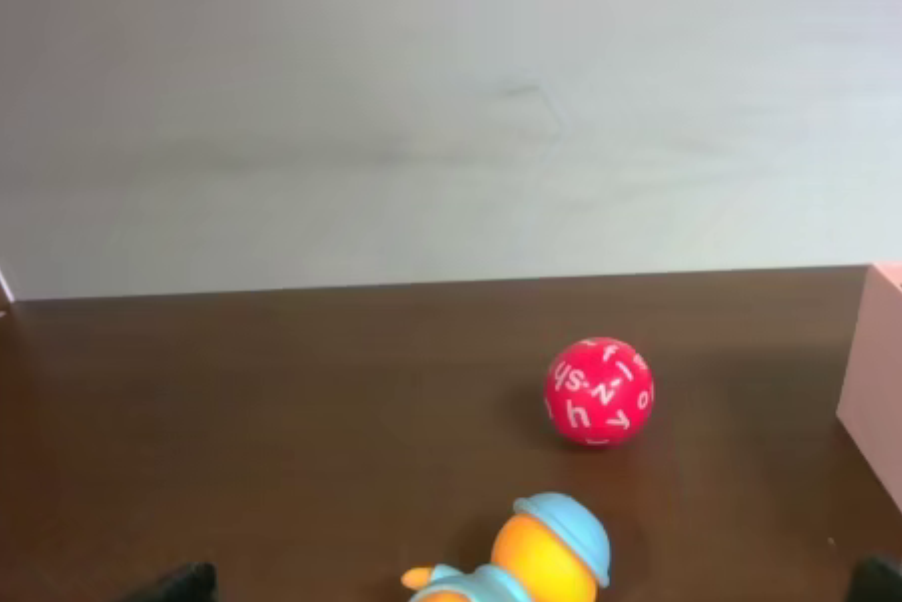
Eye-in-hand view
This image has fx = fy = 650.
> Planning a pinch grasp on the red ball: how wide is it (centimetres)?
6.2
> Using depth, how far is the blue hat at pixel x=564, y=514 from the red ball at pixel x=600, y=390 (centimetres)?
10.0
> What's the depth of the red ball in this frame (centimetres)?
36.9
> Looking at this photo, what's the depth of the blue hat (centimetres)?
28.7
